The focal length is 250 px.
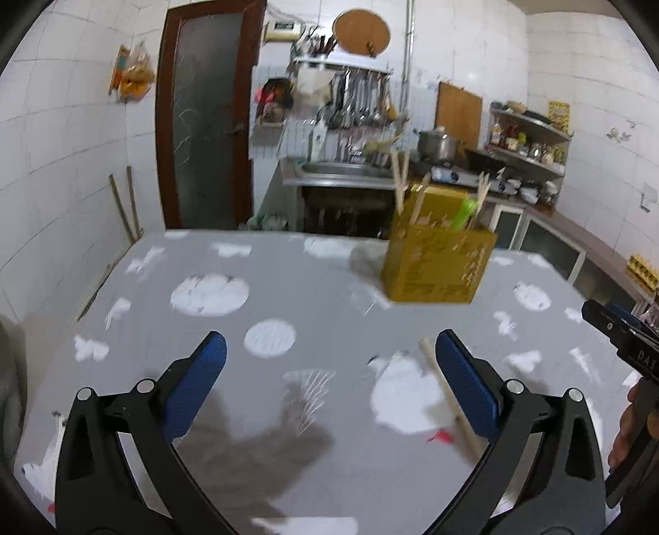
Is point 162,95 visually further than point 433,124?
No

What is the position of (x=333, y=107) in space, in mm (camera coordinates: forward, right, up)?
(1287, 20, 900)

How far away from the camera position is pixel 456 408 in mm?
216

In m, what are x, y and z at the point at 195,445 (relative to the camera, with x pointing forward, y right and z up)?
(0.160, -0.120, -0.165)

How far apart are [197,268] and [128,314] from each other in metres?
0.14

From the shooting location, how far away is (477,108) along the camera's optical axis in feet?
4.67

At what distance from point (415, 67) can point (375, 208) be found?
1086 mm

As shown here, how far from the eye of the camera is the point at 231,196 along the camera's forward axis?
59.22 inches

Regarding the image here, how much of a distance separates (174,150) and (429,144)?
59.97 inches

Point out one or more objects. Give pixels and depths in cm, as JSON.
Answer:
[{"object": "yellow utensil holder", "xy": [438, 268], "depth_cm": 34.3}]

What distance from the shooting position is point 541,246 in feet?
3.94

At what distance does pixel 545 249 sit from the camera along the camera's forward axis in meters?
1.18

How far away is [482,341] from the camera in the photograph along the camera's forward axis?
0.30 meters

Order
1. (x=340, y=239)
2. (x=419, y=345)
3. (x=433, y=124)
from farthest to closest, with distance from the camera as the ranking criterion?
(x=433, y=124) → (x=340, y=239) → (x=419, y=345)

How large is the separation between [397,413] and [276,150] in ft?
4.93

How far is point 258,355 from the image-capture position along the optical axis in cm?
26.6

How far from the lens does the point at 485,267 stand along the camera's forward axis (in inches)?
13.60
